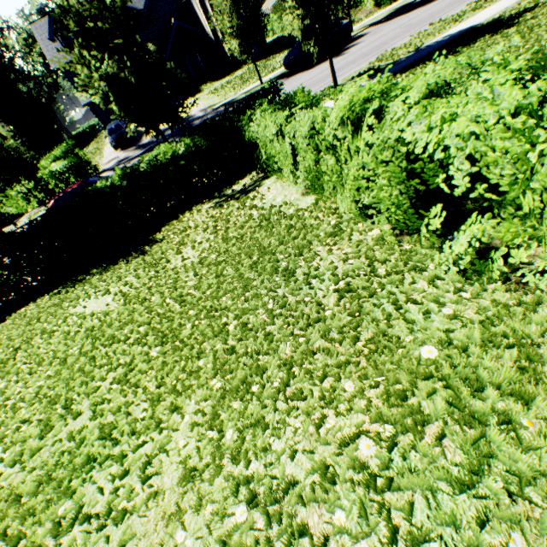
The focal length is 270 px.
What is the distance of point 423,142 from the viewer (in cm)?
238

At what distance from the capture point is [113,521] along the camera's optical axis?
189cm

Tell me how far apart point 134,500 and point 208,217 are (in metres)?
6.00

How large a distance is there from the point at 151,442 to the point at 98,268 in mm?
6770

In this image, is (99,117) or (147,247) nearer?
(147,247)

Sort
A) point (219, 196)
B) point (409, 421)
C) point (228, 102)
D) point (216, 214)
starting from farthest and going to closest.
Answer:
point (228, 102) → point (219, 196) → point (216, 214) → point (409, 421)

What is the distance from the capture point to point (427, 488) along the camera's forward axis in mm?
1351

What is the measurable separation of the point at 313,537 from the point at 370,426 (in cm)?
68

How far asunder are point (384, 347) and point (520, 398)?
0.86 meters

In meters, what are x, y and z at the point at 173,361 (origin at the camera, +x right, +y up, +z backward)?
(-1.21, -1.06, -3.30)

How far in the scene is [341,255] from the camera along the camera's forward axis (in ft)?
11.7

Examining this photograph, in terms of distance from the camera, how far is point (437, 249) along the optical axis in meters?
2.93

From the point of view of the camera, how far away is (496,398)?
1.47 metres

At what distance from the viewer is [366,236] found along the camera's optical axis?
145 inches

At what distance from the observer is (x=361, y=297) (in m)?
2.81

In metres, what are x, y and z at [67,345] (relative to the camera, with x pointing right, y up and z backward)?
(-3.68, -1.29, -4.88)

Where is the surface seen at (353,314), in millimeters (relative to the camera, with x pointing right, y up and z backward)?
(761, -387, -2605)

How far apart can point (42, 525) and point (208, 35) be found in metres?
37.7

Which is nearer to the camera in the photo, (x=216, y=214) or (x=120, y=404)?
(x=120, y=404)

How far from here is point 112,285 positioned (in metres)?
6.14

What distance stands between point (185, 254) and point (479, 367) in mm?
5401

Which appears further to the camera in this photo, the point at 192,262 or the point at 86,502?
the point at 192,262

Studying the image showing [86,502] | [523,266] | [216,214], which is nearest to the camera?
[86,502]
